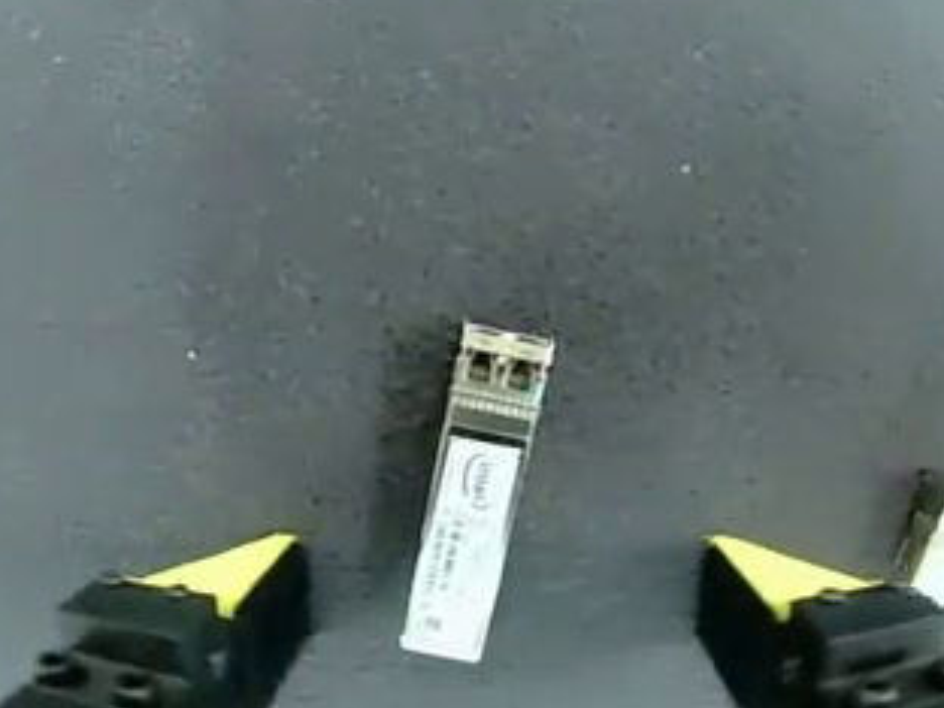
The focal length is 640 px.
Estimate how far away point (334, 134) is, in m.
0.104
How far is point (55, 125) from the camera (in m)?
0.103
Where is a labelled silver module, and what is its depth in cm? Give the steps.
Position in the image: (494, 394)
Edges: (433, 485), (516, 503)
Size in pixels = sqrt((516 - 433)^2 + (503 - 485)^2) = 85 px
Real size ≈ 1.3 cm
Depth = focal length * real size / size in pixels = 640 * 1.3 / 85 = 9.8 cm
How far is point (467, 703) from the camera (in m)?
0.100
